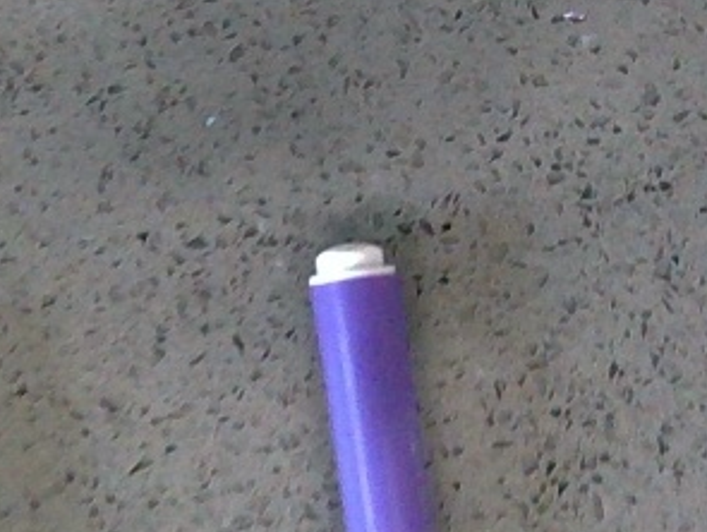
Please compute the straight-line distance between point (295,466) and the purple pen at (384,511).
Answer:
The estimated distance from the purple pen at (384,511) to point (295,466) is 0.02 m.
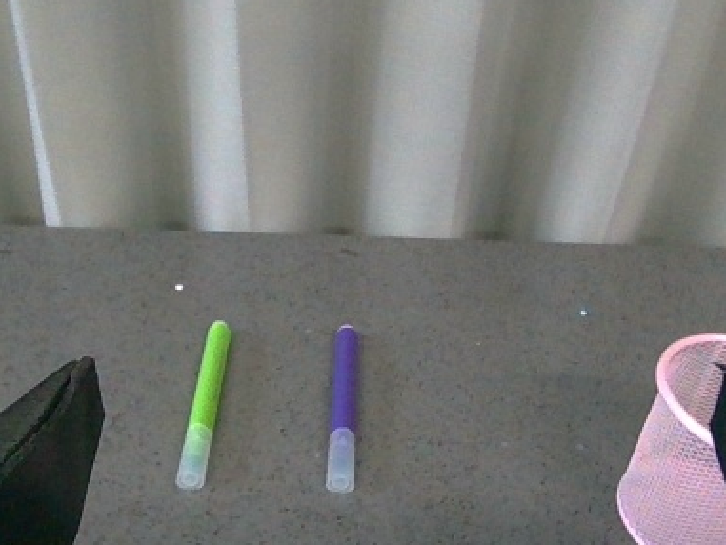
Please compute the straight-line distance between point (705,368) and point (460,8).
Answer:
The estimated distance from point (460,8) to point (705,368) is 0.29 m.
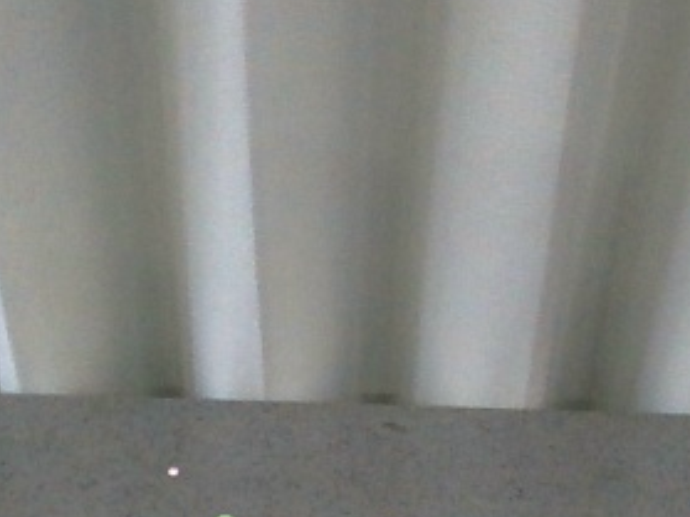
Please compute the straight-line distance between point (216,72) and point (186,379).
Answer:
The estimated distance from point (186,379) to point (216,72) is 0.22 m.
